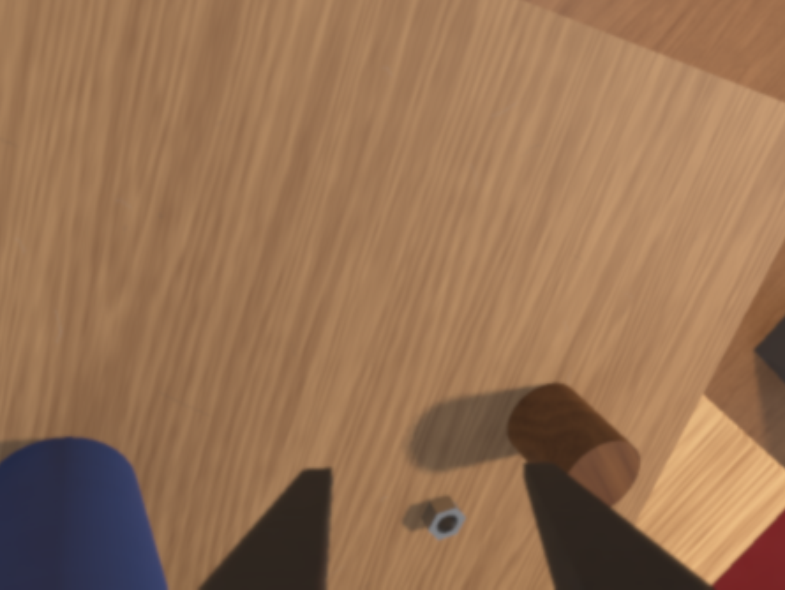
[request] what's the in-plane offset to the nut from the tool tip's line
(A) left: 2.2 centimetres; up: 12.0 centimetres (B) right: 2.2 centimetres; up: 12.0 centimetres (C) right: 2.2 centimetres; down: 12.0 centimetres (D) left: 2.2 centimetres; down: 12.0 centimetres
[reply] (C)
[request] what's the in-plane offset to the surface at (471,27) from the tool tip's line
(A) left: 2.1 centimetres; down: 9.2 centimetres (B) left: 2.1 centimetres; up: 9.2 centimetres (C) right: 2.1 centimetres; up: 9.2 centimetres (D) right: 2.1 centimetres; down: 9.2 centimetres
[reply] (C)
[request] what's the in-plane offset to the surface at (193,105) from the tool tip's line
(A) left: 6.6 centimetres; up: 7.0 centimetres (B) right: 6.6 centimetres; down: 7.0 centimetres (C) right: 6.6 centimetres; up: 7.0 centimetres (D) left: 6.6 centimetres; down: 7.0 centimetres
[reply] (A)
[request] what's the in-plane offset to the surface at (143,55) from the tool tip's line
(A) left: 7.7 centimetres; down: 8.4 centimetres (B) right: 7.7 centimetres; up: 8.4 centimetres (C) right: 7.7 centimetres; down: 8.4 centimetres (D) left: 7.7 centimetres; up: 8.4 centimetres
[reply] (D)
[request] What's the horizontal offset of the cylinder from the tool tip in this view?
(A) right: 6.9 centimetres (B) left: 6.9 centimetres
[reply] (A)
